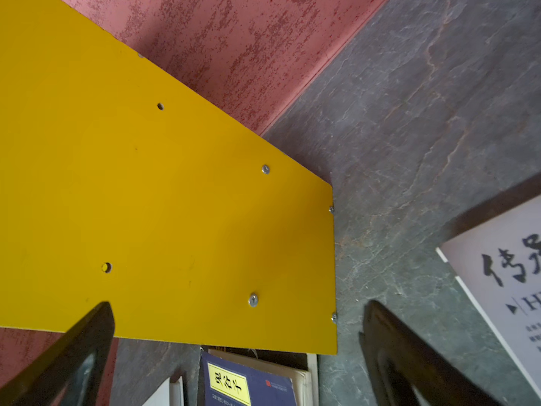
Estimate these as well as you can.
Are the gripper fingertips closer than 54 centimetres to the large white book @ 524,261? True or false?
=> True.
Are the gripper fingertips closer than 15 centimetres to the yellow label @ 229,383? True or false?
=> False.
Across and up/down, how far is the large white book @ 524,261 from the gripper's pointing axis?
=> 21.2 centimetres to the right and 4.9 centimetres down.
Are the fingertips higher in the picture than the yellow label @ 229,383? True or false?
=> True.
